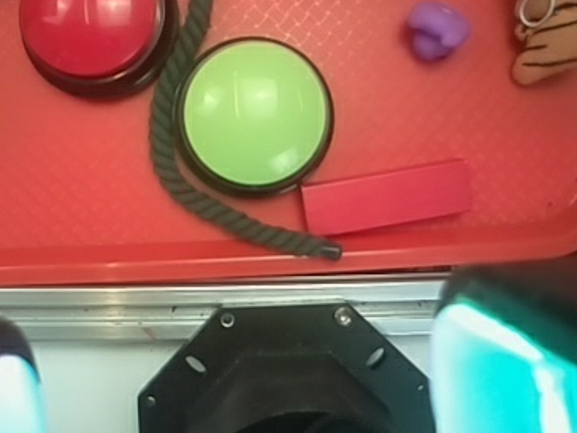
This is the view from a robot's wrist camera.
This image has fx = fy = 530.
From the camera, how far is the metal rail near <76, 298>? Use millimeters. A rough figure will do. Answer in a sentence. In camera coordinates, the metal rail near <76, 298> has a depth of 282 mm.
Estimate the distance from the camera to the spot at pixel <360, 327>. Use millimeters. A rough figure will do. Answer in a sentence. From the lens, the spot at pixel <360, 327> is about 278 mm away.
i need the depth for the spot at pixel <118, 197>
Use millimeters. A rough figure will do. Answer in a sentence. In this image, the depth of the spot at pixel <118, 197> is roughly 283 mm.
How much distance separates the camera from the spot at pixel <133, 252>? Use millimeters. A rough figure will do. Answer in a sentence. Relative to the camera, the spot at pixel <133, 252> sits at a depth of 282 mm.
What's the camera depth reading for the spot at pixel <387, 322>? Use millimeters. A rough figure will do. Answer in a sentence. The range from the camera to the spot at pixel <387, 322> is 295 mm.
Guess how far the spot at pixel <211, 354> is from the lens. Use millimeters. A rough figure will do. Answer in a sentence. From the lens, the spot at pixel <211, 354> is about 270 mm away.
